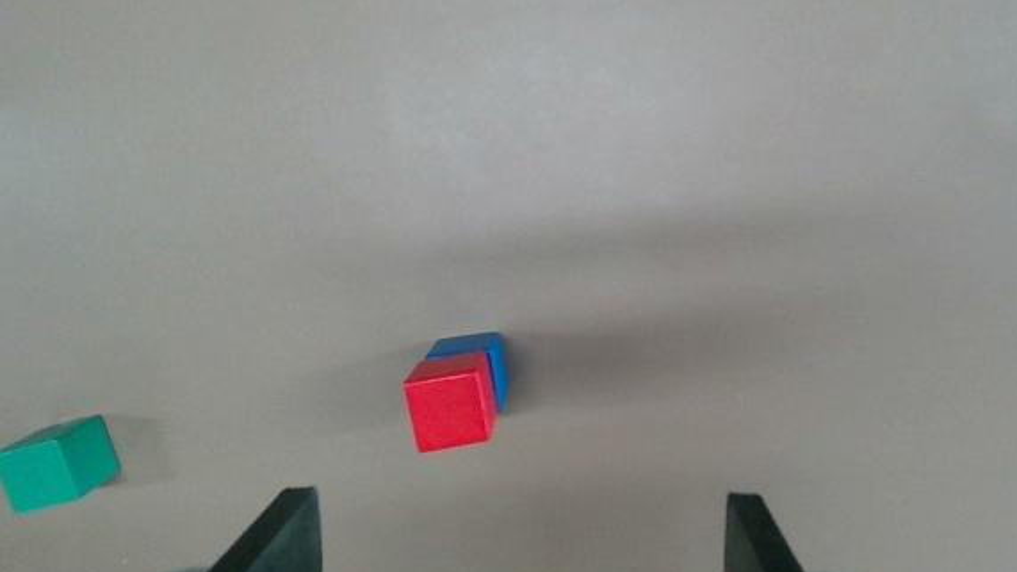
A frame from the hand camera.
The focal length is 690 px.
The vertical direction in the picture that takes the blue cube @ (x=472, y=343) to the green cube @ (x=65, y=458) is down.
Carrying the green cube @ (x=65, y=458) to the blue cube @ (x=472, y=343) means a horizontal move to the right in the frame.
Relative to the red block @ (x=449, y=391), the green cube @ (x=65, y=458) is on the left in the image.
